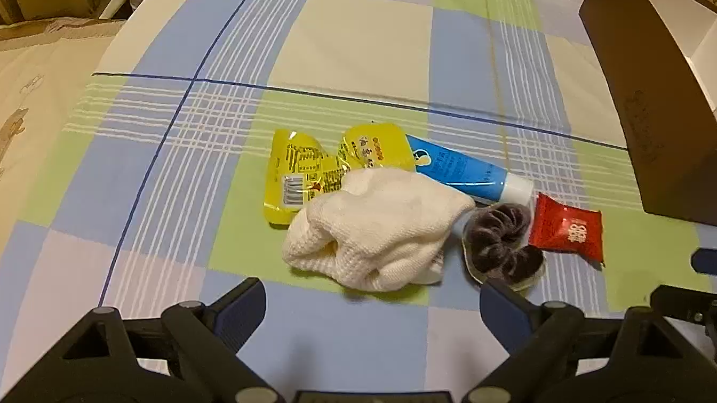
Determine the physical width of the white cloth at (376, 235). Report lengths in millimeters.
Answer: The white cloth at (376, 235): about 80 mm.
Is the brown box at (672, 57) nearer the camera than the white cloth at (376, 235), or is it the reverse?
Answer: The closer one is the white cloth.
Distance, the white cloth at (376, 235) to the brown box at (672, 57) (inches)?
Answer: Close to 12.8 in.
